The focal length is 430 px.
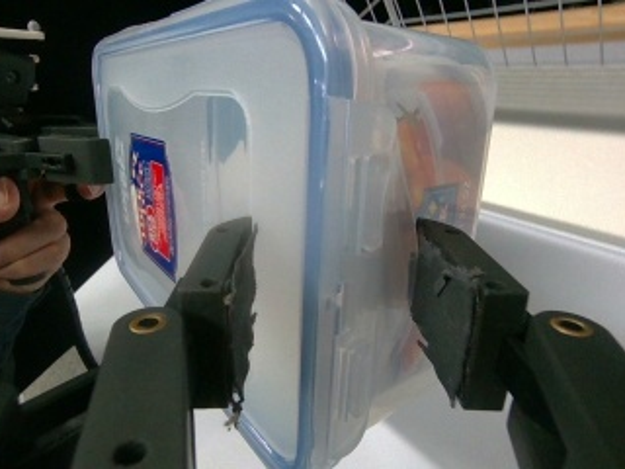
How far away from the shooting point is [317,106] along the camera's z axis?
78mm

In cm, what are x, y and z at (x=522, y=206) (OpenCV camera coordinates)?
(13.8, -1.9, 28.6)

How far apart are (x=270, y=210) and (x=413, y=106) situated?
1.60 inches

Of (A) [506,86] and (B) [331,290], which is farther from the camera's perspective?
(A) [506,86]

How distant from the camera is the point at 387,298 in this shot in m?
0.100

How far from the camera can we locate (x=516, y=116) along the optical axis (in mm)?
342

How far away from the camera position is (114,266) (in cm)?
52.4

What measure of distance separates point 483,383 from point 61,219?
0.292 meters

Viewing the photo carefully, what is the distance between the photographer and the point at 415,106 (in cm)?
10.0

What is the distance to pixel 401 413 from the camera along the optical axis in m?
0.244

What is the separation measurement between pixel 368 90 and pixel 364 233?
0.028 meters

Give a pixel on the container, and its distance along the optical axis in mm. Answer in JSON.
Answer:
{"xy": [268, 118], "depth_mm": 91}

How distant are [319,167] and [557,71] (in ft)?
1.188

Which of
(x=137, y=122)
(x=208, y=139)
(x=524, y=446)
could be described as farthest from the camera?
(x=137, y=122)

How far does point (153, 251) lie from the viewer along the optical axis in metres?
0.209

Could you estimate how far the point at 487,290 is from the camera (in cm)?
7.3

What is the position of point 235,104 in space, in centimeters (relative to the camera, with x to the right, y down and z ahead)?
(-1.9, -3.2, 10.3)
